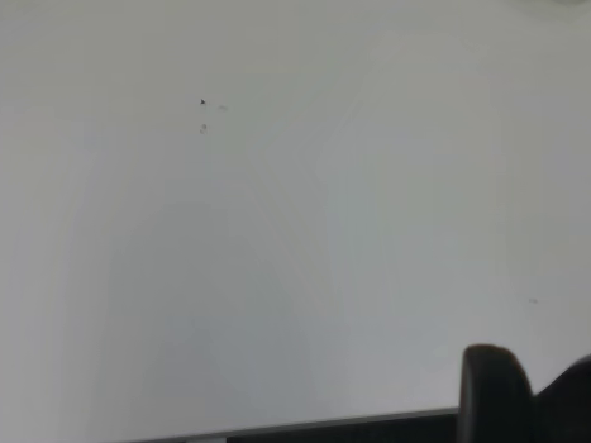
Q: Depth check: is the point at column 587, row 432 in front of the point at column 227, row 146 from the camera's point of view?
A: No.
Q: Camera-to-point at column 48, row 93 range? Round it. Answer in a sentence.
A: The depth of the point at column 48, row 93 is 58 centimeters.
Q: Who's closer to the camera, the point at column 300, row 394 or the point at column 104, row 94? Answer in a sentence.
A: Of the point at column 104, row 94 and the point at column 300, row 394, the one nearer the lens is the point at column 300, row 394.
Q: Range to the point at column 422, row 125? Round it. Answer in a sentence.
A: The point at column 422, row 125 is at a depth of 56 centimeters.
Q: the depth at the point at column 165, row 158? Round it. Answer in a sentence.
A: Seen from the camera, the point at column 165, row 158 lies at a depth of 55 centimeters.
